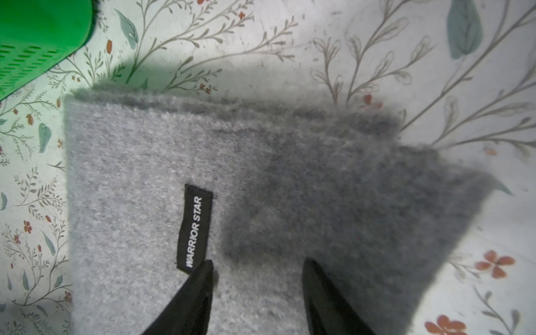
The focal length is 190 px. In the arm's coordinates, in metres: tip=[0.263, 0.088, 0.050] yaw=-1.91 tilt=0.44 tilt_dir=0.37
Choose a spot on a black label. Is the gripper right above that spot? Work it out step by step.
Black label: pixel (195, 229)
Going straight down, the gripper lands at: (264, 267)
Offset right in the picture ≈ -0.040 m
Offset up in the picture ≈ 0.014 m
Picture right, in the arm's axes = (cos(yaw), sin(yaw)) = (cos(-1.91), sin(-1.91)) = (-0.333, -0.943)
Picture up, in the arm's axes = (-sin(yaw), cos(yaw)) = (0.943, -0.333)
Move = offset right × picture right + offset up × picture up = -0.040 × (-0.333, -0.943) + 0.014 × (0.943, -0.333) = (0.027, 0.033) m
Goal = tip + move = (0.263, 0.088) + (0.027, 0.033) = (0.290, 0.121) m
Distance to move = √(0.027² + 0.033²) = 0.043 m
Lined up (within 0.02 m)? 0.043 ≥ 0.02, so no
